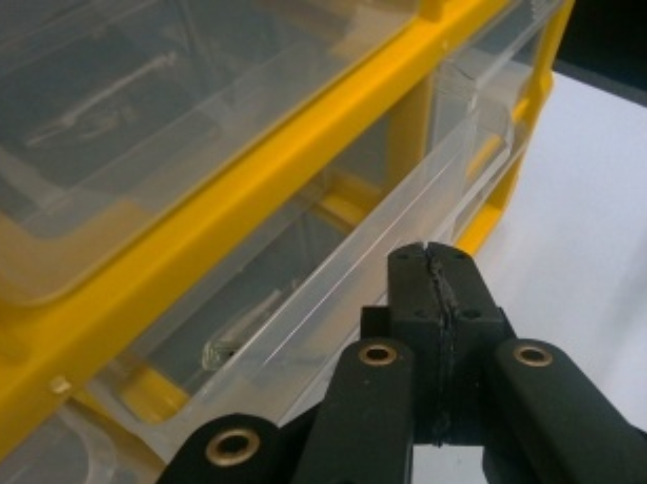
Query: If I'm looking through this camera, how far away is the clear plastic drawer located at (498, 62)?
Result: Roughly 15.2 centimetres.
